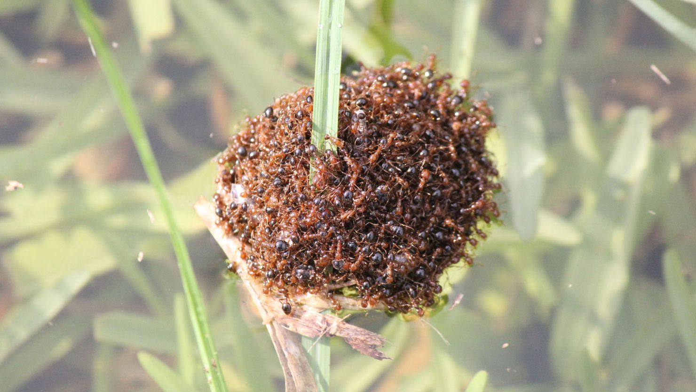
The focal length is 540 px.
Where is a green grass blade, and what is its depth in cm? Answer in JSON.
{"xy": [602, 255], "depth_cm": 14.5}
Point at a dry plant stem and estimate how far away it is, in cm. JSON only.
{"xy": [296, 319], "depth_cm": 11.0}
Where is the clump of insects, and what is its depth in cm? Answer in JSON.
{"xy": [362, 190], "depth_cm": 10.0}
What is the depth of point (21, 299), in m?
0.149
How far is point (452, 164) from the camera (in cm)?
11.0
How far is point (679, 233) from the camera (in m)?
0.159
